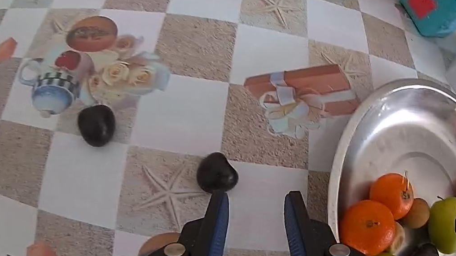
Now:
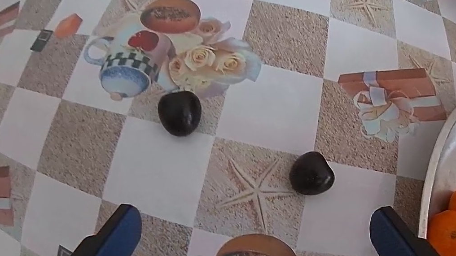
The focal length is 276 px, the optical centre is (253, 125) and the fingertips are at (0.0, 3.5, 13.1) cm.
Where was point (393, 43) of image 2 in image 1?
[304, 42]
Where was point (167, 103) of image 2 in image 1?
[84, 118]
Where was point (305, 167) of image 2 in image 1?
[209, 168]
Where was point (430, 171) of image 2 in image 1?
[336, 162]
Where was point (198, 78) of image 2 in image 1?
[113, 92]
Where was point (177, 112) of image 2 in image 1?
[93, 125]
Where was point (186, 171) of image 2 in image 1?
[105, 179]
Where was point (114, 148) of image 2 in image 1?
[45, 161]
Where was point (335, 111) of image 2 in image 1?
[241, 113]
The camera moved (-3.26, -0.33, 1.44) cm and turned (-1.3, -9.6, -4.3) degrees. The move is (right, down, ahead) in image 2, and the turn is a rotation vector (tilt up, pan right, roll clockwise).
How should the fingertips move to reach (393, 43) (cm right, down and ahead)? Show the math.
Same point in image 1: (304, 42)
Lens distortion: too large to triangulate
Estimated depth ≈ 21.6 cm
Right of the camera ≈ 12.5 cm
Down from the camera ≈ -7.4 cm
Offset = (right, down, depth) − fingertips = (12.5, -7.4, 21.6) − (0.0, 3.5, 13.1) = (12.5, -10.9, 8.5) cm
Is that point where the fingertips would close? no
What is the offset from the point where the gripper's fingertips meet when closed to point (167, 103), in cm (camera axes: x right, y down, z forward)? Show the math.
Same point in image 1: (84, 118)
Lens distortion: too large to triangulate
Estimated depth ≈ 16.5 cm
Right of the camera ≈ -5.3 cm
Down from the camera ≈ -1.4 cm
Offset = (right, down, depth) − fingertips = (-5.3, -1.4, 16.5) − (0.0, 3.5, 13.1) = (-5.3, -4.9, 3.4) cm
Is that point where the fingertips would close? no
